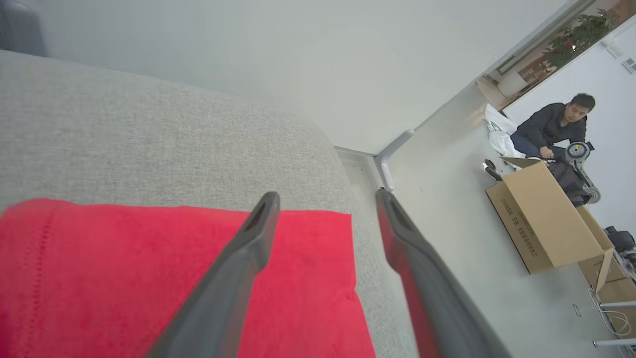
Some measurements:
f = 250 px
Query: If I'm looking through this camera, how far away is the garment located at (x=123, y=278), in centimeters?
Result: 11.4 cm
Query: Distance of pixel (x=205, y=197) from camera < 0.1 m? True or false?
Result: false
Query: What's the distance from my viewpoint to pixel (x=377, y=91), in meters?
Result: 0.660 m
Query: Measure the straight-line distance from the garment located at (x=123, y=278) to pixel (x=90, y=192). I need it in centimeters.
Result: 9.5 cm
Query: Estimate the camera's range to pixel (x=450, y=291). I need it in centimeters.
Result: 6.4 cm
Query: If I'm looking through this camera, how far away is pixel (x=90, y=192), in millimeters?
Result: 169 mm
